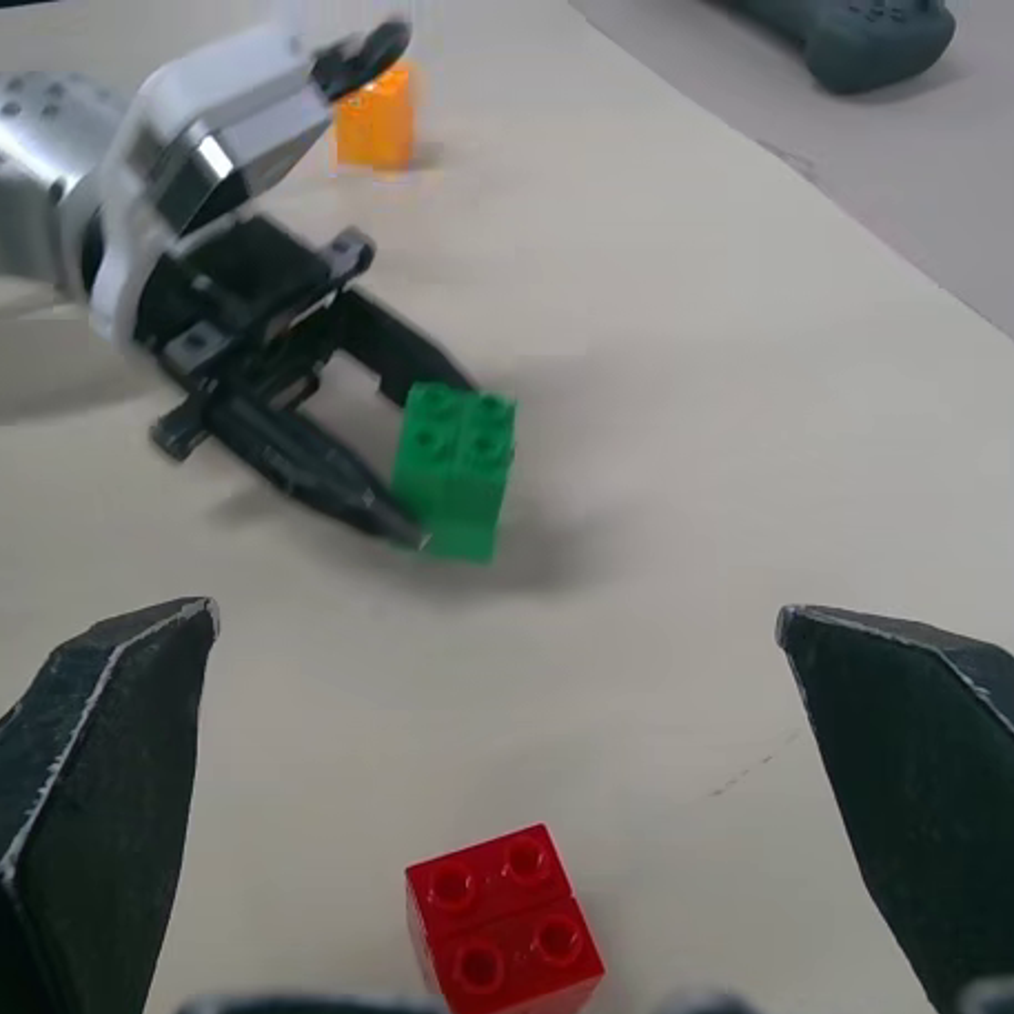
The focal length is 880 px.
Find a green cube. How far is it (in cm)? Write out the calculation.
Pixel: (455, 442)
Edge pixels: (436, 553), (466, 394)
Span in pixels = sqrt((466 - 436)**2 + (553 - 394)**2) = 162 px
Physical span ~ 4.6 cm
Distance from the camera = focal length * physical span / span in pixels = 880 * 4.6 / 162 = 25.0 cm
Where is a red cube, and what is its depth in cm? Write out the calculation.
Pixel: (500, 933)
Edge pixels: (423, 965), (580, 910)
Span in pixels = sqrt((580 - 423)**2 + (965 - 910)**2) = 166 px
Physical span ~ 3.3 cm
Distance from the camera = focal length * physical span / span in pixels = 880 * 3.3 / 166 = 17.5 cm
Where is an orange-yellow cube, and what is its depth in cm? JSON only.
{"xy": [371, 120], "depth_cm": 40.8}
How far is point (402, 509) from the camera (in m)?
0.243
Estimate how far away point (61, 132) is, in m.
0.270
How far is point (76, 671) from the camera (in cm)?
7.3
